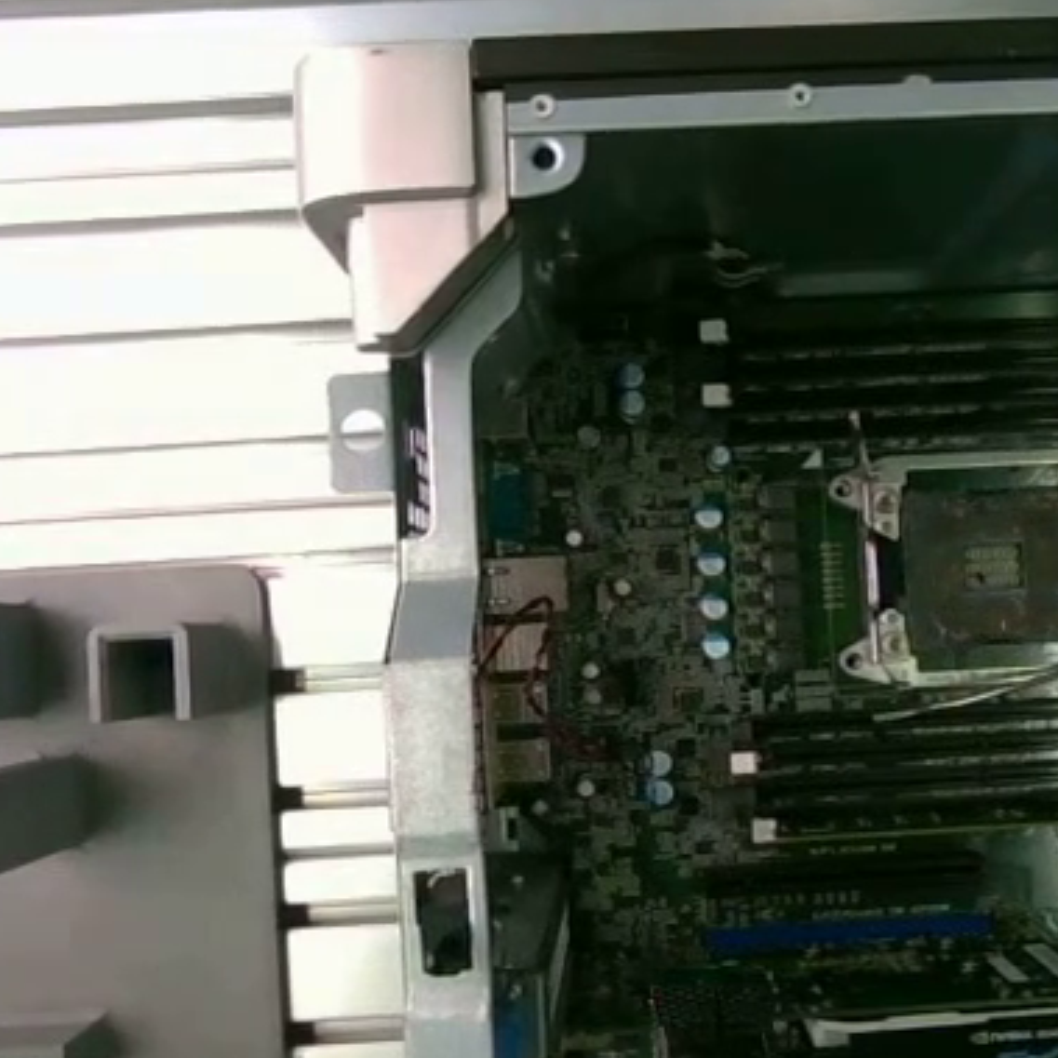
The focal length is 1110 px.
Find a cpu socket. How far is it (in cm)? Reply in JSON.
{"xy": [1000, 565], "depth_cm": 36.0}
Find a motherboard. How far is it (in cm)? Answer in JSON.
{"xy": [944, 654], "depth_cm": 35.9}
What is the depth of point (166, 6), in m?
0.38
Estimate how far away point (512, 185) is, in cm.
21.4
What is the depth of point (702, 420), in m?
0.36
